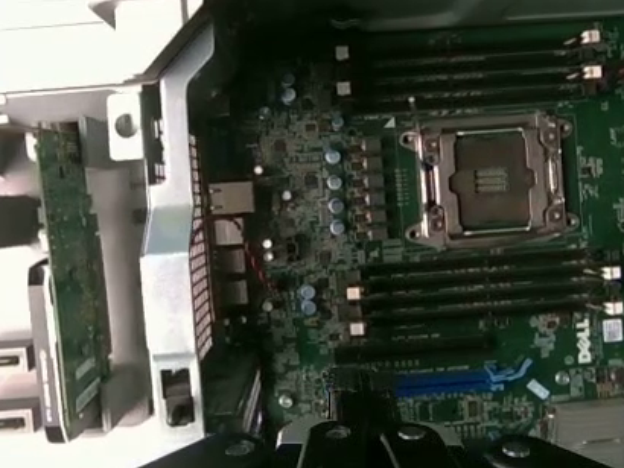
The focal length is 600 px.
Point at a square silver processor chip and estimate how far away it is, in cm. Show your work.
Position in the image: (490, 173)
Edges: (422, 185), (561, 176)
Size in the image = √((561 − 422)² + (185 − 176)²) = 139 px
True size ≈ 8.3 cm
Depth = focal length × true size ÷ size in the image = 600 × 8.3 ÷ 139 = 35.8 cm
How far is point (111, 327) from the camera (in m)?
0.365
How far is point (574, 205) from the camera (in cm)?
35.6
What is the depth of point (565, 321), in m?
0.356
